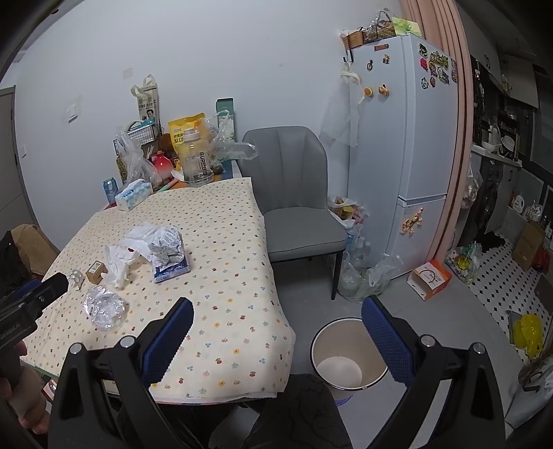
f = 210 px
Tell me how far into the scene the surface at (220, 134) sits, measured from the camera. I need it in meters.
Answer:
0.742 m
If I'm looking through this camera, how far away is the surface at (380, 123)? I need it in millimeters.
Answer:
901 mm
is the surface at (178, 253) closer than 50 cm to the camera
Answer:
Yes
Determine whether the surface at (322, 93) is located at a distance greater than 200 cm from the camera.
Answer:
No
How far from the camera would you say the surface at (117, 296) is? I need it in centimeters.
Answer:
27.7 cm
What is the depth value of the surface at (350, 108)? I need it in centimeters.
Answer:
109.3 cm
